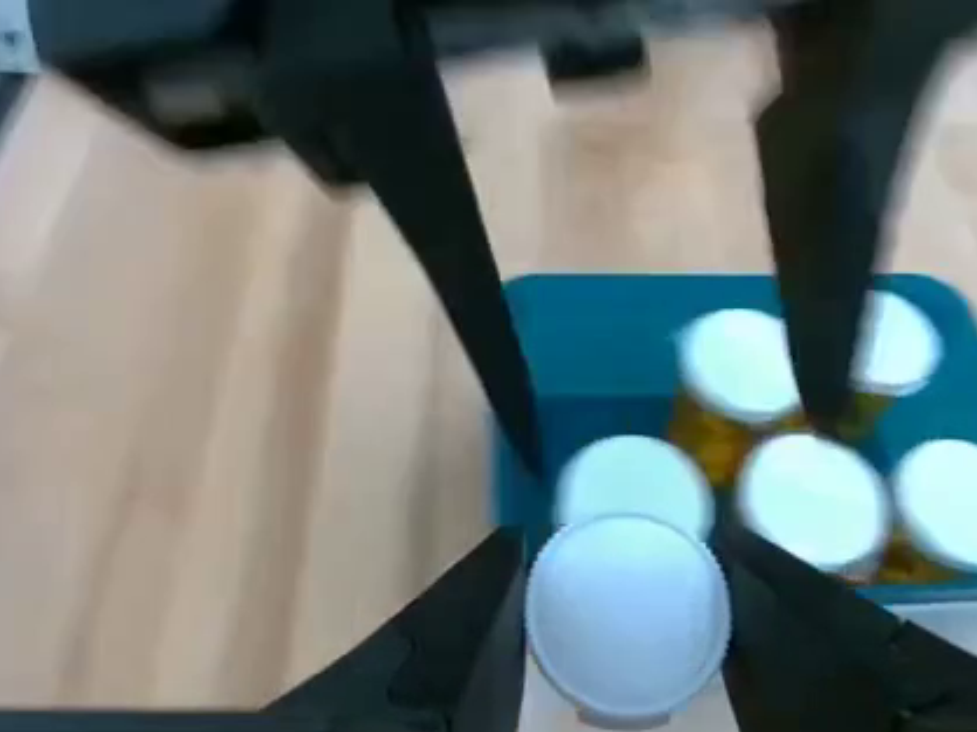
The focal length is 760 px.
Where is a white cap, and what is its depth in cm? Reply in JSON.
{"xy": [627, 597], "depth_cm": 9.2}
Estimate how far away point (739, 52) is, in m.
0.474
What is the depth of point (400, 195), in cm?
11.9
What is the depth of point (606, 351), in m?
0.307
